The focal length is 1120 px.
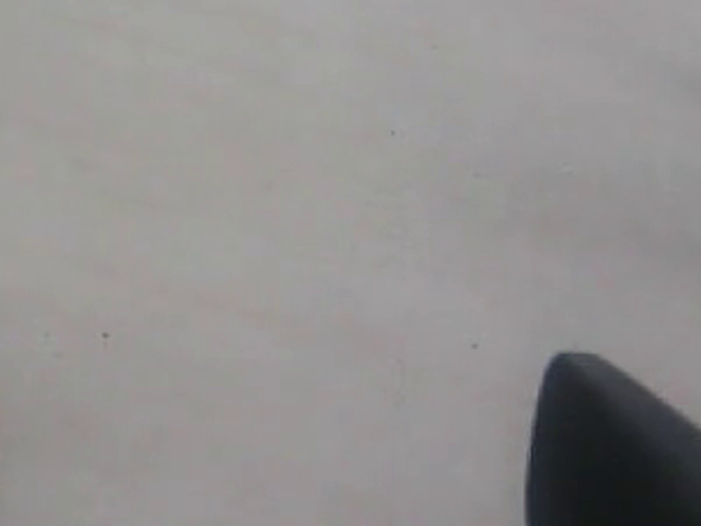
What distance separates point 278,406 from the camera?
1.119 feet

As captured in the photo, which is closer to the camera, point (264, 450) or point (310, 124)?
point (264, 450)

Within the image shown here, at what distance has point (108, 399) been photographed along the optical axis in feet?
1.057

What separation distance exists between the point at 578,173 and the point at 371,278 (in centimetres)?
13.5

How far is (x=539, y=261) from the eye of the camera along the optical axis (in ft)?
1.420

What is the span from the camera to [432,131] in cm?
47.3

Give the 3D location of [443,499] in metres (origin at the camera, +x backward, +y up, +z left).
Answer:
(-0.338, -0.068, -0.027)

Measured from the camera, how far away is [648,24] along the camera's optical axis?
614 mm

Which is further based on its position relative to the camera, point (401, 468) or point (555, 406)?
point (401, 468)

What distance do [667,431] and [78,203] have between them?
0.975 feet

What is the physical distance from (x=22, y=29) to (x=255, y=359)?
17.7 cm

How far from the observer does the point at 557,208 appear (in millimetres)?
462

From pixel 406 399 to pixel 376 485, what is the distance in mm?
36

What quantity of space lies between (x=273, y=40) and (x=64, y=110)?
0.115 meters

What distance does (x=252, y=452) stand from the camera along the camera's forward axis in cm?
32.6

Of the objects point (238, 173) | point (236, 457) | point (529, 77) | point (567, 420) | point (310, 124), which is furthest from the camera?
point (529, 77)

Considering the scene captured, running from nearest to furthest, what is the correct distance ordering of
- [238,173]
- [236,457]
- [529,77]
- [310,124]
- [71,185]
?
[236,457], [71,185], [238,173], [310,124], [529,77]

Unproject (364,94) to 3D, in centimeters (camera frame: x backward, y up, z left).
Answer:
(-47.5, 7.2, -0.6)

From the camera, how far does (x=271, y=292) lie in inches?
14.74

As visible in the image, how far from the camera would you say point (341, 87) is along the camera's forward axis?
474 millimetres

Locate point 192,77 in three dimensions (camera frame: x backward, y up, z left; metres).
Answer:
(-0.444, 0.075, 0.064)

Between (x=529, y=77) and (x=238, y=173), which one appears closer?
(x=238, y=173)
